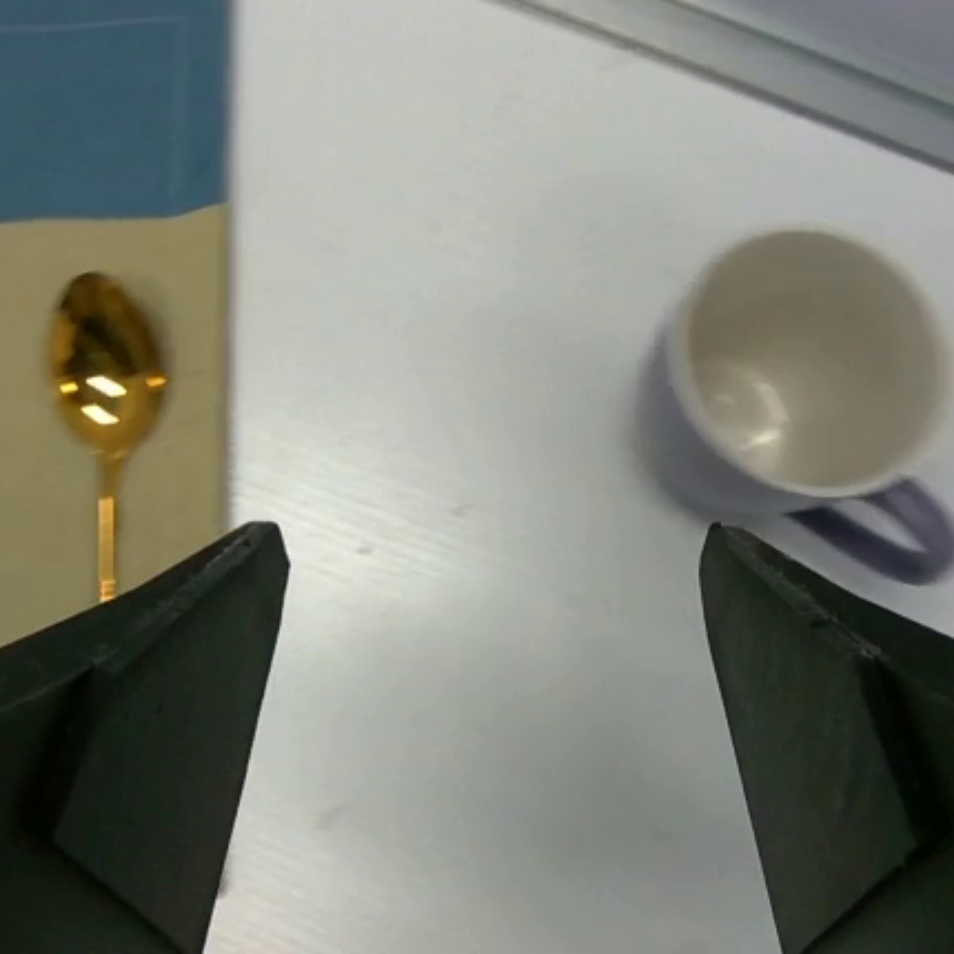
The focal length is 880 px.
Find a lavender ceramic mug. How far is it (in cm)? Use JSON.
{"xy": [828, 376], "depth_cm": 30.1}
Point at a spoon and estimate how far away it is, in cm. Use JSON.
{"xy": [107, 371], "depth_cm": 31.6}
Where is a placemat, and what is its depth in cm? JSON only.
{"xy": [23, 138], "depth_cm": 35.6}
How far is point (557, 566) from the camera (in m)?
0.330
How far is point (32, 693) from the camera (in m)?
0.076
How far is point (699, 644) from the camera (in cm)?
32.6
